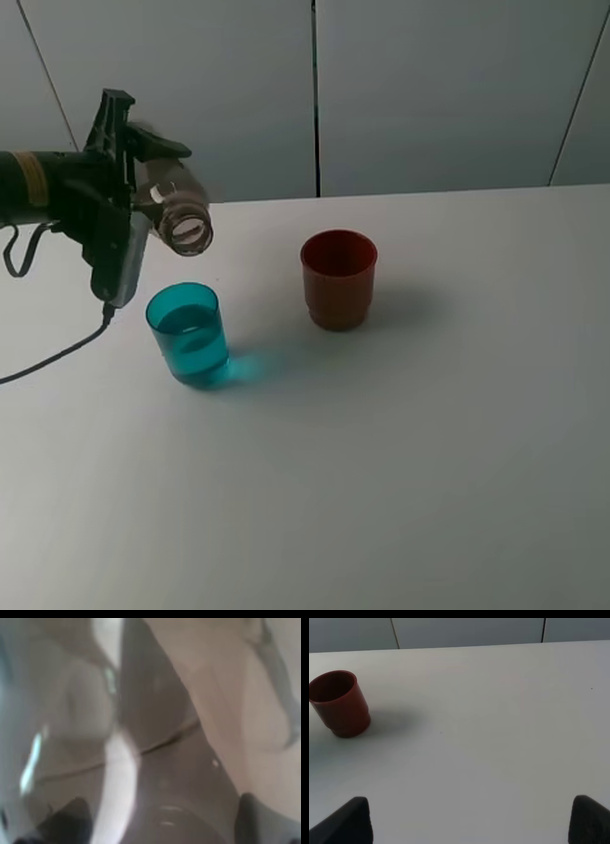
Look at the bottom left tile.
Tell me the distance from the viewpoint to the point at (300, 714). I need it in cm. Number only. 23.5
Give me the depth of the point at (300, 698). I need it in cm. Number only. 23.0
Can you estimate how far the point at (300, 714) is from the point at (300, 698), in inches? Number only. 0.5
